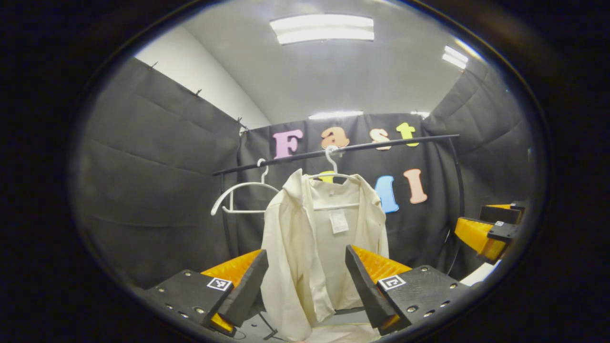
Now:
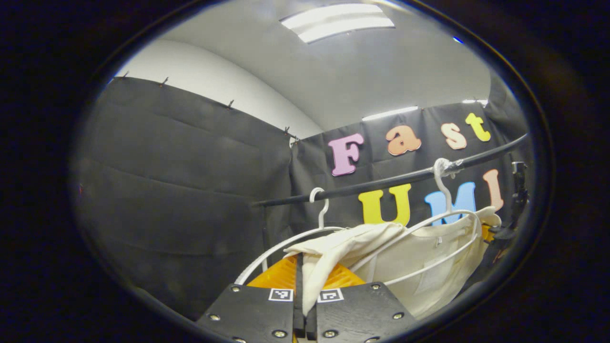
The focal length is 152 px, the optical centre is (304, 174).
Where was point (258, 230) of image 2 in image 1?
[209, 204]
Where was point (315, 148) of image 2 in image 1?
[261, 138]
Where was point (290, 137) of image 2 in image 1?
[241, 127]
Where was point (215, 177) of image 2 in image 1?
[178, 155]
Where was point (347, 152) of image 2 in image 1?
[287, 144]
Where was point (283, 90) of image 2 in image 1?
[243, 81]
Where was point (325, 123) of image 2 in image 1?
[274, 118]
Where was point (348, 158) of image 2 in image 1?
[288, 149]
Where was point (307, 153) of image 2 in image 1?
[254, 142]
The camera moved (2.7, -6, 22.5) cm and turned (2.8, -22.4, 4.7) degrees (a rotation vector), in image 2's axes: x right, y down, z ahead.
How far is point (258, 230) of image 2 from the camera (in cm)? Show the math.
In image 1: (209, 204)
Lens distortion: too large to triangulate
Depth ≈ 81.7 cm
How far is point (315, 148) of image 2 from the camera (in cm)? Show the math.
In image 1: (261, 138)
Lens distortion: too large to triangulate
Depth ≈ 128.0 cm
